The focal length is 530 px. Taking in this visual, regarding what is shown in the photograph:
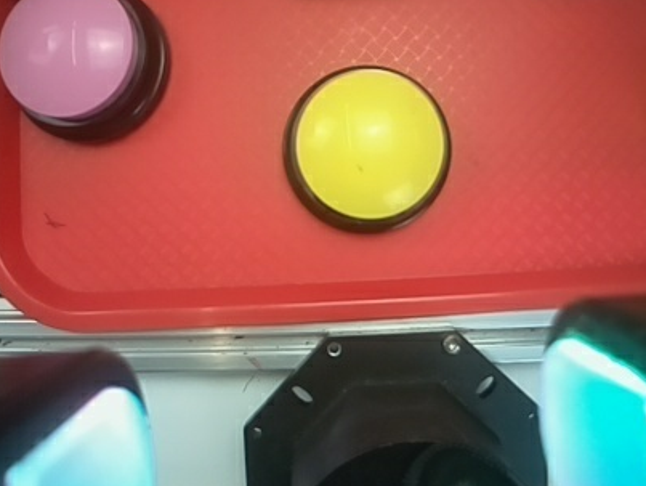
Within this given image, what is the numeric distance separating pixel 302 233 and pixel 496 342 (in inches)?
4.92

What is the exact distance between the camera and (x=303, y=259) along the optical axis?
29.9 cm

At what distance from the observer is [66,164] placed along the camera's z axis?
29.9 cm

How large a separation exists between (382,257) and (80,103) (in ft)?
0.583

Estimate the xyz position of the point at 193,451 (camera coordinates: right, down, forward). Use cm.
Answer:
(-7.5, 12.0, 31.5)

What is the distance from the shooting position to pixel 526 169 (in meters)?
0.292

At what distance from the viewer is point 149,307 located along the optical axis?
0.293 metres

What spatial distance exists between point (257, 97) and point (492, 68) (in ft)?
0.444

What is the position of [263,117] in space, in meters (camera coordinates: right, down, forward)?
(-0.034, -0.070, 0.295)

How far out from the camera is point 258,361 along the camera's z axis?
0.308 m

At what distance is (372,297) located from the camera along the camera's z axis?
28.8 centimetres

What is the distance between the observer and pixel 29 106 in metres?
0.266

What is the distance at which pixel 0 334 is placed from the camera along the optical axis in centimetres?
31.7

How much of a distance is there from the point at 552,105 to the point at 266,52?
6.54 inches

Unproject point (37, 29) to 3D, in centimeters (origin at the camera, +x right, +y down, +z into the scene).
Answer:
(-14.4, -10.6, 25.7)

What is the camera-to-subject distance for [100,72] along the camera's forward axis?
26.2 cm

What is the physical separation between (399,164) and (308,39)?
96 millimetres

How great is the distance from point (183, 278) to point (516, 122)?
0.208 metres
